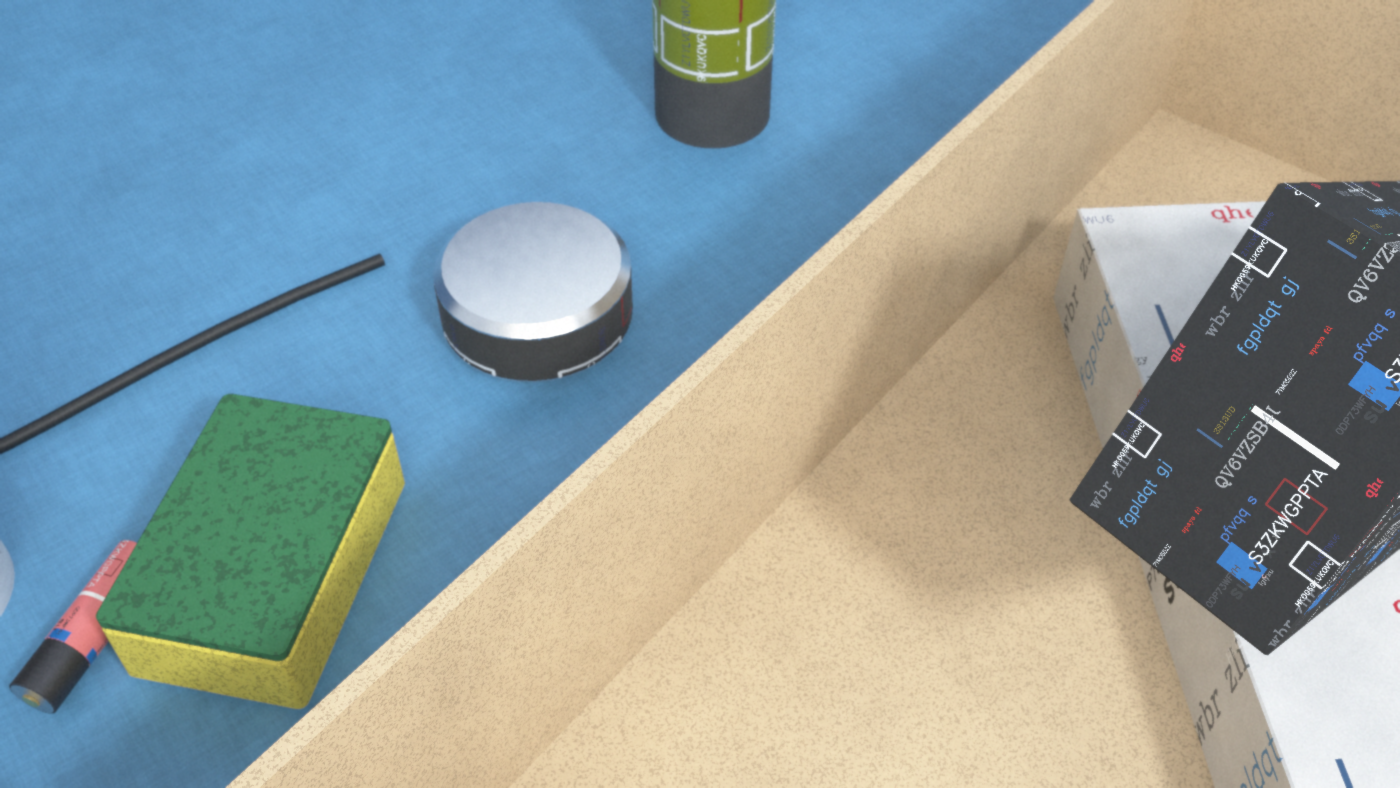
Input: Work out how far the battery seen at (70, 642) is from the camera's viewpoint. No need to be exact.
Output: About 49 cm.
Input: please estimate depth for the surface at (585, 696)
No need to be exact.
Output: About 49 cm.
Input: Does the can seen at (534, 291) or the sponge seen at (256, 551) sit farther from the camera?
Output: The can.
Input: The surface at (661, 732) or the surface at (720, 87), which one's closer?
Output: The surface at (661, 732).
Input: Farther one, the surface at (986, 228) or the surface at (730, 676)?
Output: The surface at (986, 228).
